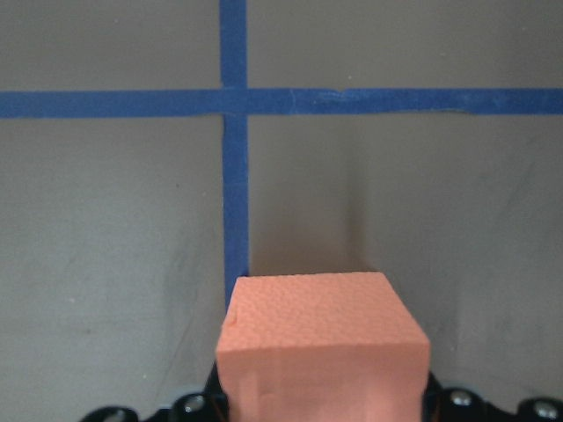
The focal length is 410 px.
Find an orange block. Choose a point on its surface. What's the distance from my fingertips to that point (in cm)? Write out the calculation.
Where the fingertips would meet: pixel (313, 358), depth ~ 16.0 cm
Orange block: pixel (318, 347), depth ~ 11.4 cm
Forward = object depth - fingertip depth = 11.4 - 16.0 = -4.6 cm
Right of the fingertips ~ -0.2 cm
Down from the fingertips ~ -2.0 cm
Distance = sqrt(forward**2 + right**2 + down**2) = sqrt((-4.6)**2 + (-0.2)**2 + (-2.0)**2) = 5.0 cm
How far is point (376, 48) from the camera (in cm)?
15.7
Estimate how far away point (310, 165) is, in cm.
16.4
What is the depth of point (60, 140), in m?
0.161
